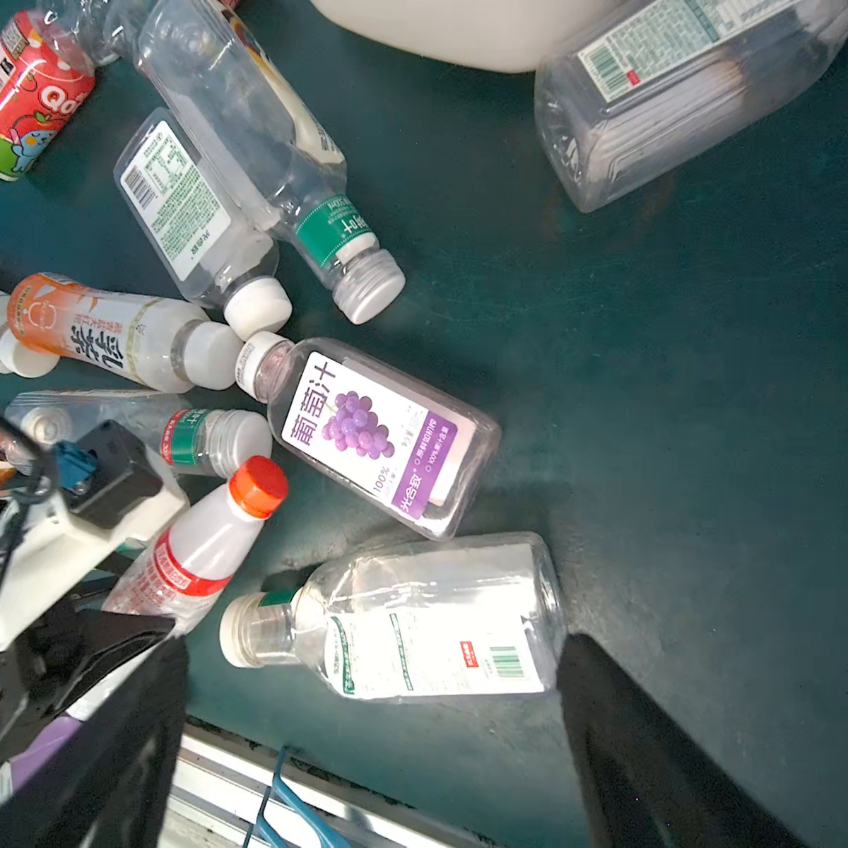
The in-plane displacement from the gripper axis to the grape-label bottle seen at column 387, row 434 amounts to 14 mm to the right and 45 mm down.
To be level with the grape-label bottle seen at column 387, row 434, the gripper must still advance 153 mm.
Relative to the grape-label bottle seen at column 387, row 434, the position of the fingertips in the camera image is lower.
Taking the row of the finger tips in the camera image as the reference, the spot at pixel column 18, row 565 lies above it.
